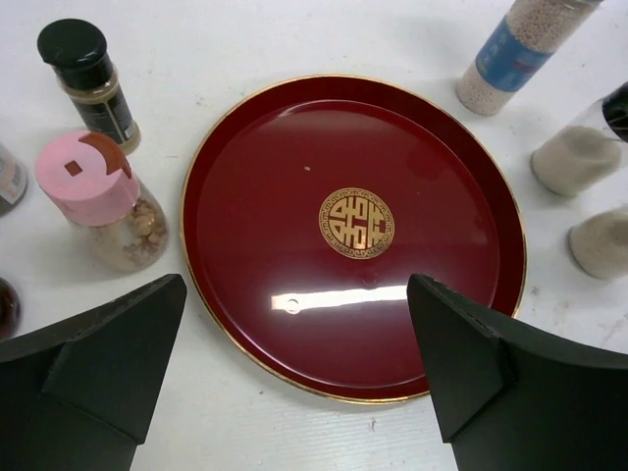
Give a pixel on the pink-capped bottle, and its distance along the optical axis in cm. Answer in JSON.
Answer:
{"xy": [98, 196], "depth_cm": 21.1}

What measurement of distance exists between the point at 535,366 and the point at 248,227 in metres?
0.276

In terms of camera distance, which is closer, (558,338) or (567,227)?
(558,338)

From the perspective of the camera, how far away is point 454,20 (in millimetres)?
482

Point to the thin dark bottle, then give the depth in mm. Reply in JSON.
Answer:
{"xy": [88, 83], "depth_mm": 259}

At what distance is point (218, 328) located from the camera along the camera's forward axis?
29.6 cm

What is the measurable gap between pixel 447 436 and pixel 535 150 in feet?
1.330

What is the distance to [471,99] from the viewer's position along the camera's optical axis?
1.369ft

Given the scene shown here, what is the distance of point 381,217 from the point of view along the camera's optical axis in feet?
1.156

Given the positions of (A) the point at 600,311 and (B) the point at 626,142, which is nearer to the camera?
(B) the point at 626,142

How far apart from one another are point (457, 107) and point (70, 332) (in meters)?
0.441

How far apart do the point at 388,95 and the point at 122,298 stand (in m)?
0.350

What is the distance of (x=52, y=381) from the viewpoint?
0.075 meters

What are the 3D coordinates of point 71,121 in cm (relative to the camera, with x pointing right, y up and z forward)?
(-21.2, 10.8, 34.0)

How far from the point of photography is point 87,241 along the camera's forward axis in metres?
0.260

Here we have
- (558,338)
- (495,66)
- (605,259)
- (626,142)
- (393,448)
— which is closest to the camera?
(558,338)

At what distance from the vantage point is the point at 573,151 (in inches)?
14.33

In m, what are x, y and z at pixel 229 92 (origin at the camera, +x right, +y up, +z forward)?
(-0.077, 0.148, 0.380)

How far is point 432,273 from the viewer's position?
1.115 feet
